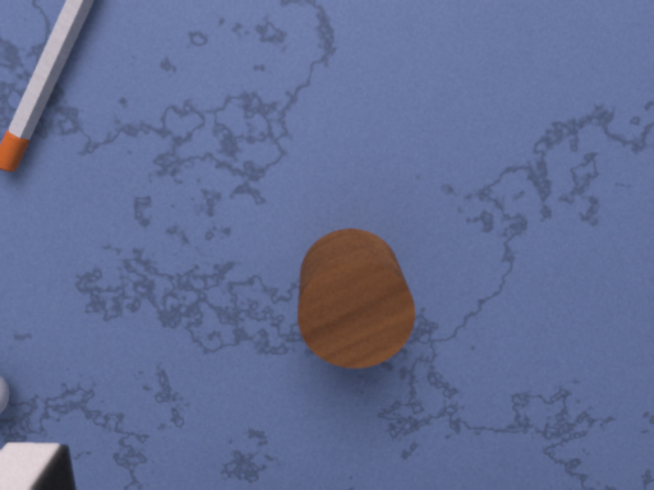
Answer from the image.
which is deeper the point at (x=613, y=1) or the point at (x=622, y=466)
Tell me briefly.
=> The point at (x=622, y=466) is the more distant one.
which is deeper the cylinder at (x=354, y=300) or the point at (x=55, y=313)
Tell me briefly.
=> The point at (x=55, y=313) is the more distant one.
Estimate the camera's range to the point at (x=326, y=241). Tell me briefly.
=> The point at (x=326, y=241) sits about 19.3 cm away.
